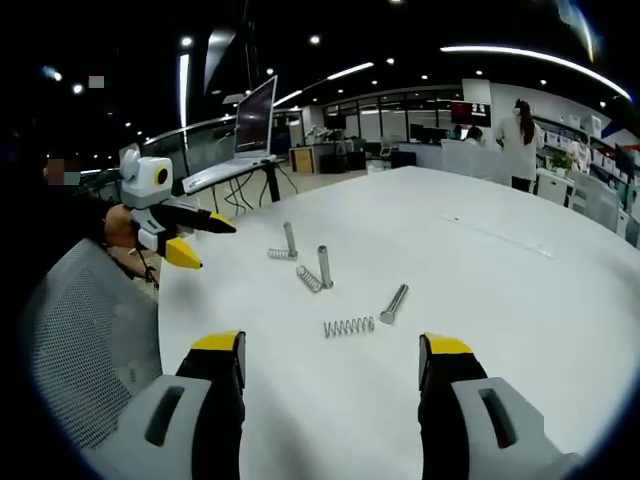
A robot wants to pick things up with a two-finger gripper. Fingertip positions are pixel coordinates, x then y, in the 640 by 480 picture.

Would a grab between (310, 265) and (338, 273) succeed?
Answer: Yes

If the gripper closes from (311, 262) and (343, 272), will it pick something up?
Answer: Yes

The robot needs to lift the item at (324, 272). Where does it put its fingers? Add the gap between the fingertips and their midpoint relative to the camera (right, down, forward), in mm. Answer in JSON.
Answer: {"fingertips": [[310, 264], [337, 276]], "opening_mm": 47, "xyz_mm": [-7, 31, 264]}

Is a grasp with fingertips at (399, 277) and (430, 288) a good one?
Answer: No

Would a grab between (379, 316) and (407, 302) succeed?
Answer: No

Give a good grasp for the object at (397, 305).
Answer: [[384, 298], [409, 308]]

